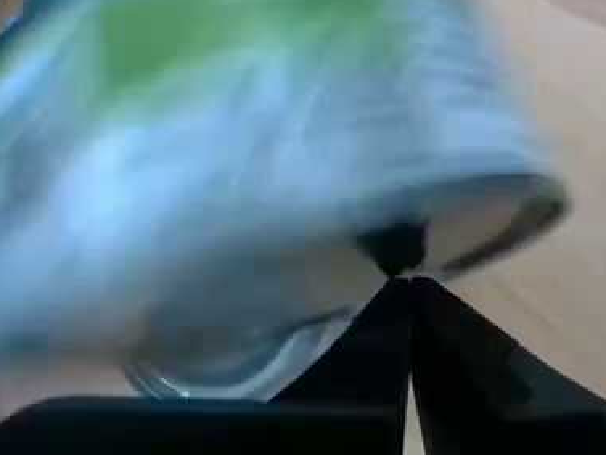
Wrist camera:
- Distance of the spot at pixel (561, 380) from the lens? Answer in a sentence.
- It's 6.2 centimetres away.
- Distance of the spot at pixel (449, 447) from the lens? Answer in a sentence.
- It's 7.4 centimetres away.
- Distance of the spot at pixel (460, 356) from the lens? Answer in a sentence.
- It's 6.9 centimetres away.
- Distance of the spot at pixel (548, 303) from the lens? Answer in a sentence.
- It's 16.0 centimetres away.
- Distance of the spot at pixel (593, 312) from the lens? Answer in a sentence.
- It's 15.2 centimetres away.
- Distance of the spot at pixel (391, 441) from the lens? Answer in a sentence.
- It's 3.5 centimetres away.
